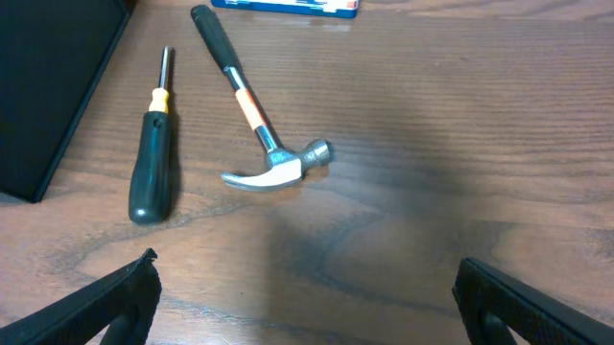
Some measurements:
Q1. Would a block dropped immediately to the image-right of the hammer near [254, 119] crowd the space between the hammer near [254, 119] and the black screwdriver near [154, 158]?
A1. no

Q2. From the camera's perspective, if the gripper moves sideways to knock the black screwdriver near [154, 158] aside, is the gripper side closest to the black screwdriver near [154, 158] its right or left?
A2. left

